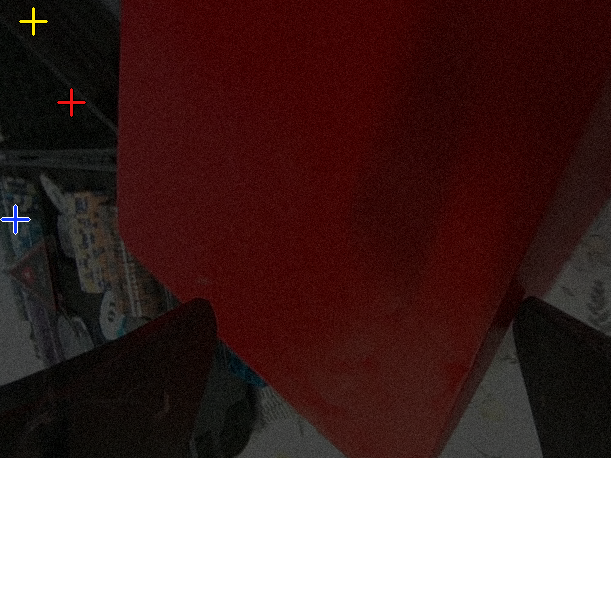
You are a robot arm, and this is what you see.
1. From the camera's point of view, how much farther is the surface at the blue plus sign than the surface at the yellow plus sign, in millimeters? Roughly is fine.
222 mm
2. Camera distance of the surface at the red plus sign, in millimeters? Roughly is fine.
354 mm
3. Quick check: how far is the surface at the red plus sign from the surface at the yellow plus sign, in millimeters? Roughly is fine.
99 mm
